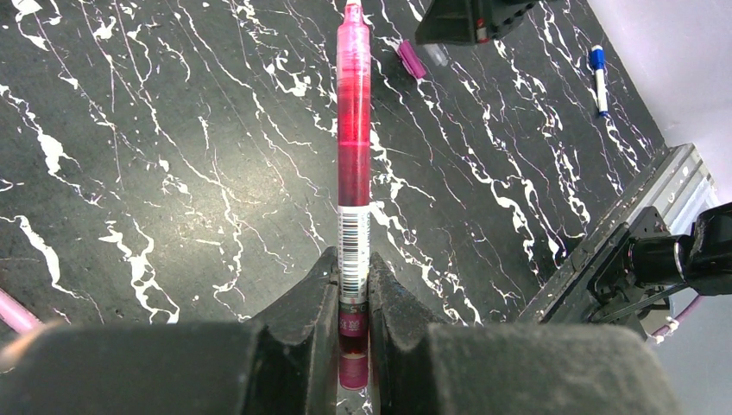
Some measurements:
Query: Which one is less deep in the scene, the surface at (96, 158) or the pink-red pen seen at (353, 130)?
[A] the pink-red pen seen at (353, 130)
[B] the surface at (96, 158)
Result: A
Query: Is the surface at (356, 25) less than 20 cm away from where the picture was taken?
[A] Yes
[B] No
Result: A
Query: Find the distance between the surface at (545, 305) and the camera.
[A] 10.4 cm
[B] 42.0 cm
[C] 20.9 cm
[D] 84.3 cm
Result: B
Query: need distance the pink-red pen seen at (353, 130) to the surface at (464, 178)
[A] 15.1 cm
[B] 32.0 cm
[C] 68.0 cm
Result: B
